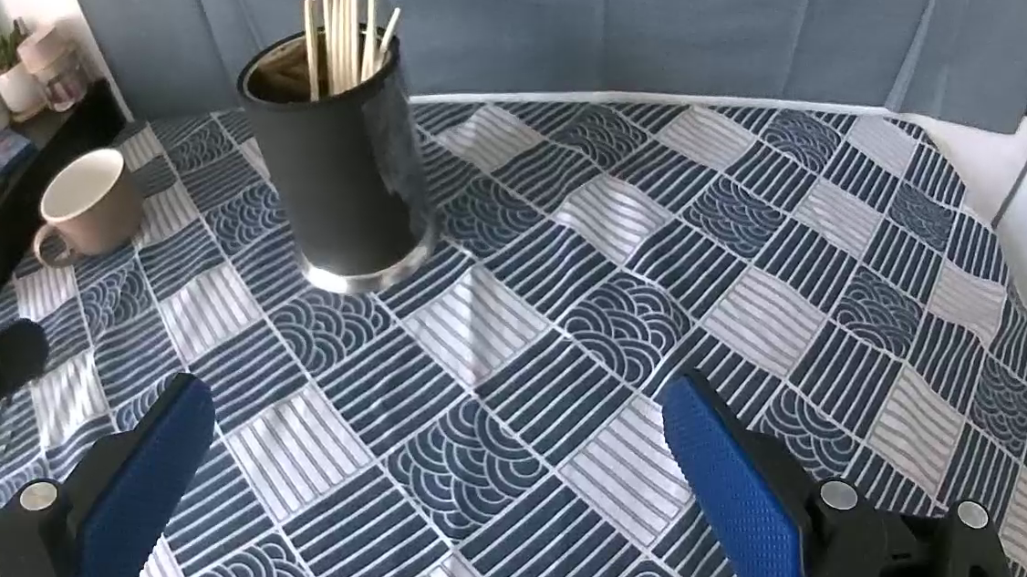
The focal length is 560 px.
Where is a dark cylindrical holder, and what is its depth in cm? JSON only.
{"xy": [343, 159], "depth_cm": 34.0}
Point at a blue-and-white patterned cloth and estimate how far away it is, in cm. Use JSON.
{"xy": [440, 562], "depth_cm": 27.0}
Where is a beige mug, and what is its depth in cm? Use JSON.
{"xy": [100, 204], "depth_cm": 44.4}
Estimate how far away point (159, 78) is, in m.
0.613
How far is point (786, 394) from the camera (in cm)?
30.0
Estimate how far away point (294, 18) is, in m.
0.530
